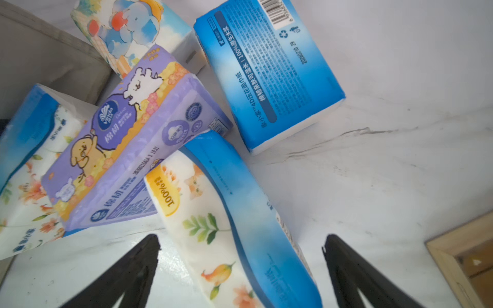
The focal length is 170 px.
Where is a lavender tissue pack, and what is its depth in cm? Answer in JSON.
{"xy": [160, 107], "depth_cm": 11.8}
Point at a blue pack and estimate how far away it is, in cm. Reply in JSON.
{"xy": [281, 87], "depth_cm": 14.3}
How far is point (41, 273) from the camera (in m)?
0.231
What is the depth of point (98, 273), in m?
0.221
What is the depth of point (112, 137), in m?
0.124
